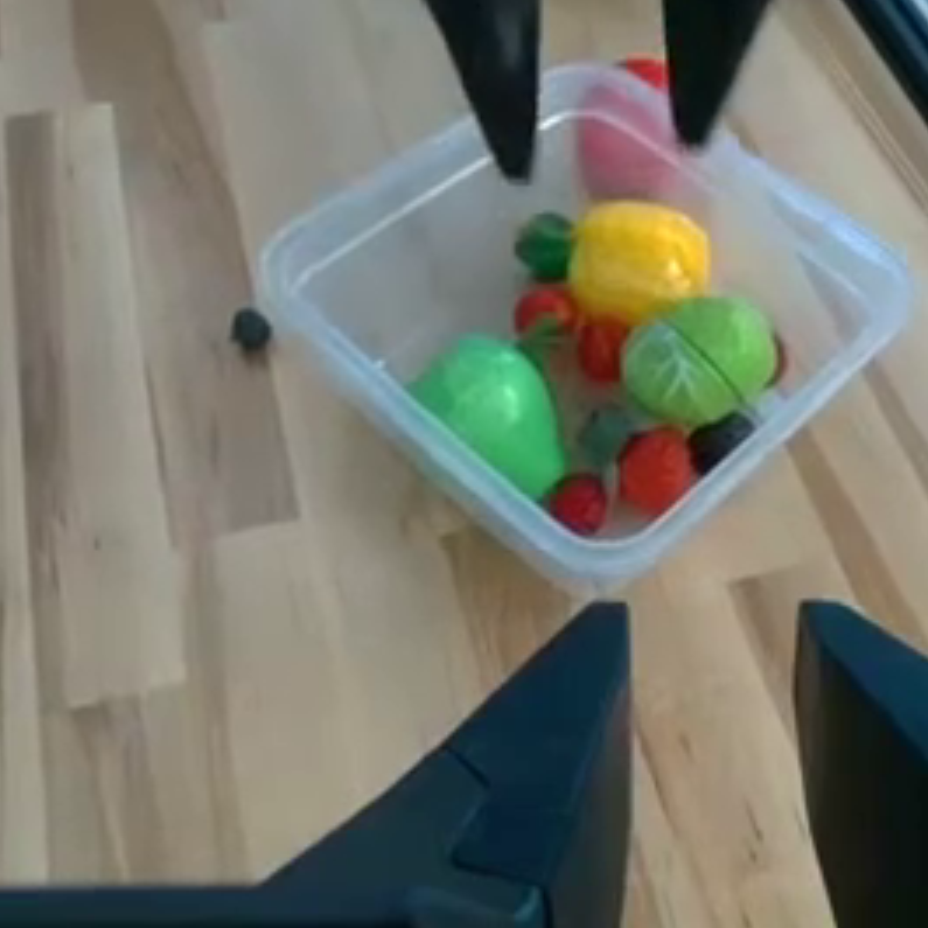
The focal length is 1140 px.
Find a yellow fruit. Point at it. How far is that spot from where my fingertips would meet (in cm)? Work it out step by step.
Where the fingertips would meet: pixel (716, 651), depth ≈ 10.9 cm
Yellow fruit: pixel (642, 243), depth ≈ 41.7 cm
Ahead = object depth - fingertip depth = 41.7 - 10.9 = 30.8 cm
Right of the fingertips ≈ 0.3 cm
Down from the fingertips ≈ -9.7 cm
Total distance = √(ahead² + right² + down²) = √(30.8² + 0.3² + (-9.7)²) = 32.3 cm
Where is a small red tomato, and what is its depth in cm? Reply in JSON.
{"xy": [604, 334], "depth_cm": 42.0}
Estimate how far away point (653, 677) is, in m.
0.381
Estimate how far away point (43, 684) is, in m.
0.355
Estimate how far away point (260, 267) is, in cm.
37.5
